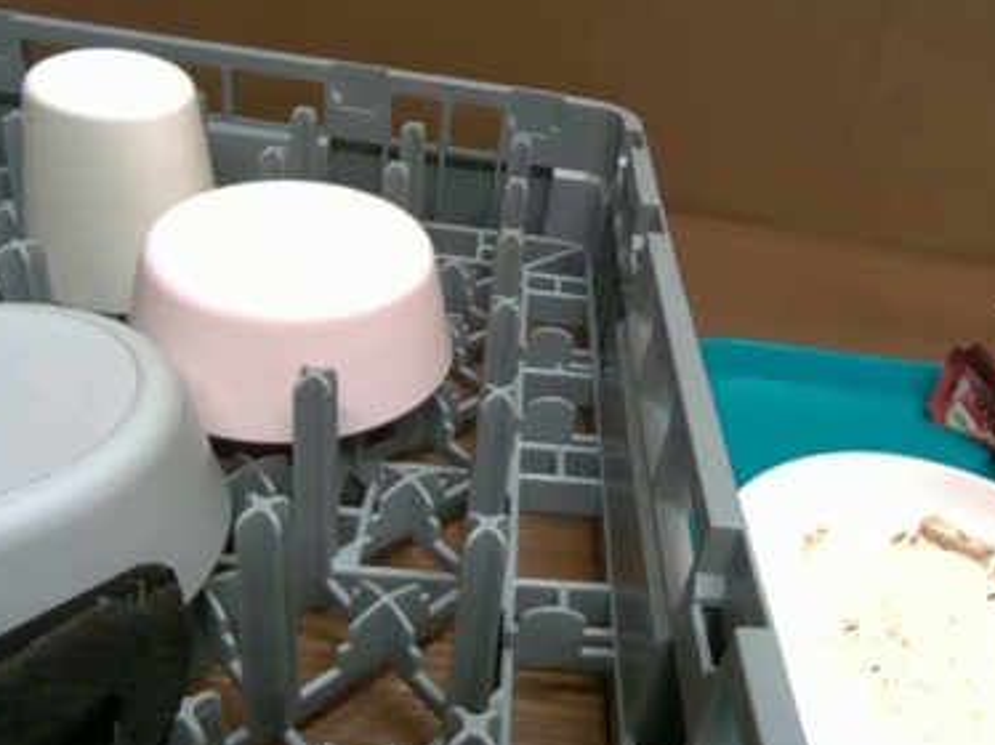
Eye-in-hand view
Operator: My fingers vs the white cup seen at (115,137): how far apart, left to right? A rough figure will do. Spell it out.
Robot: Left by eighteen centimetres.
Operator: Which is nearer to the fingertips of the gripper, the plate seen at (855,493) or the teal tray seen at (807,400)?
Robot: The plate.
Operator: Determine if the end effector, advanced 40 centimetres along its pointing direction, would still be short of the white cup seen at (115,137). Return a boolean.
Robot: False
